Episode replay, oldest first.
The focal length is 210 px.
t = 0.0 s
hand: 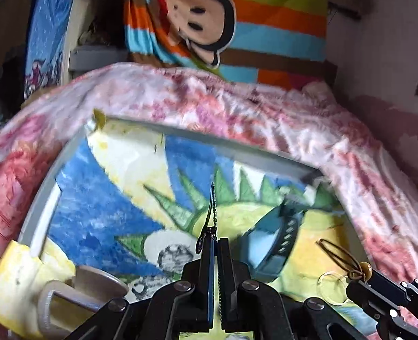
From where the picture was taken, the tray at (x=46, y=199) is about 13.7 centimeters away.
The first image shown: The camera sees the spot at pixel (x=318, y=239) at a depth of 23.3 centimeters.
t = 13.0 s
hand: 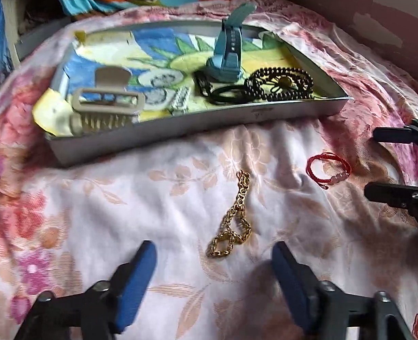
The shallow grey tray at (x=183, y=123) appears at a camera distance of 16.6 centimeters.
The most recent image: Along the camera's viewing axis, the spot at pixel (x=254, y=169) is 18.0 centimeters out.
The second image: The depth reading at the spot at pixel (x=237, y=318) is 9.2 centimeters.
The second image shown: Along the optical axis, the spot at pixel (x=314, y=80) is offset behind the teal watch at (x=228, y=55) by 6.9 centimeters.
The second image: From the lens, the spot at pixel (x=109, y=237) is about 11.6 centimeters away.
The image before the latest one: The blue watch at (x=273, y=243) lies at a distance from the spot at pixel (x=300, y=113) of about 112.2 centimeters.
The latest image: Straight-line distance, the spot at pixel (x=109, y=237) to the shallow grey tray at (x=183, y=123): 10.1 centimeters.
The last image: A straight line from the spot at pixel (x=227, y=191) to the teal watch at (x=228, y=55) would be 16.1 centimeters long.
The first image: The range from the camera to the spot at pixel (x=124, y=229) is 17.0 centimeters.
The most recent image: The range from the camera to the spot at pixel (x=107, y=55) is 25.6 centimeters.
